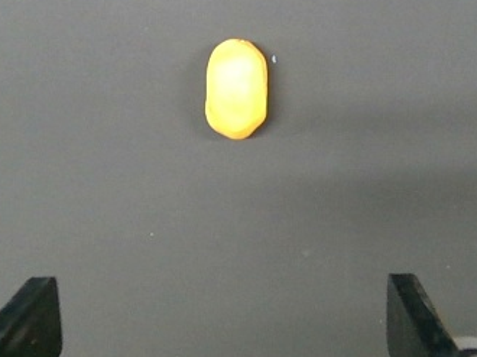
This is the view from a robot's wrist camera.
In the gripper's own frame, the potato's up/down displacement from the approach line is 4.2 cm up.
